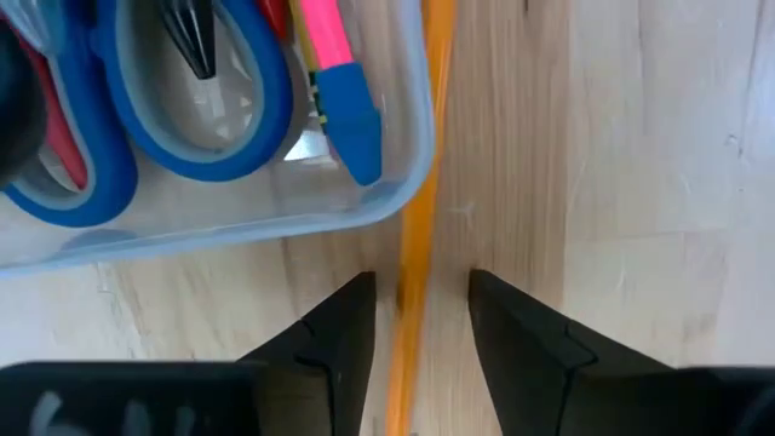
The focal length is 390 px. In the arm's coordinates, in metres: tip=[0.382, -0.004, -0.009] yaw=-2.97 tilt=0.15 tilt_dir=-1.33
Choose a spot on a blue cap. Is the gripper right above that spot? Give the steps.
Blue cap: pixel (339, 84)
Spot straight below the gripper: (426, 290)
Gap right in the image ≈ -0.020 m
Gap up in the image ≈ 0.052 m
Image right, in the arm's axes = (cos(yaw), sin(yaw)) = (cos(-2.97), sin(-2.97)) = (-0.985, -0.171)
Image up, in the arm's axes = (-sin(yaw), cos(yaw)) = (0.171, -0.985)
Move = gap right * image right + gap up * image up = -0.020 * (-0.985, -0.171) + 0.052 * (0.171, -0.985) = (0.029, -0.048) m
Goal = tip + move = (0.382, -0.004) + (0.029, -0.048) = (0.411, -0.052) m
Length of the move = sqrt(0.029^2 + (-0.048)^2) = 0.056 m
Lined up (within 0.02 m)? 0.056 >= 0.02, so no
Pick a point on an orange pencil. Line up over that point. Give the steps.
Orange pencil: pixel (417, 242)
Spot straight below the gripper: (426, 290)
Gap right in the image ≈ -0.004 m
Gap up in the image ≈ 0.015 m
Image right, in the arm's axes = (cos(yaw), sin(yaw)) = (cos(-2.97), sin(-2.97)) = (-0.985, -0.171)
Image up, in the arm's axes = (-sin(yaw), cos(yaw)) = (0.171, -0.985)
Move = gap right * image right + gap up * image up = -0.004 * (-0.985, -0.171) + 0.015 * (0.171, -0.985) = (0.007, -0.014) m
Goal = tip + move = (0.382, -0.004) + (0.007, -0.014) = (0.389, -0.018) m
Length of the move = sqrt(0.007^2 + (-0.014)^2) = 0.016 m
Lined up to begin with (within 0.02 m)? 0.016 < 0.02, so yes
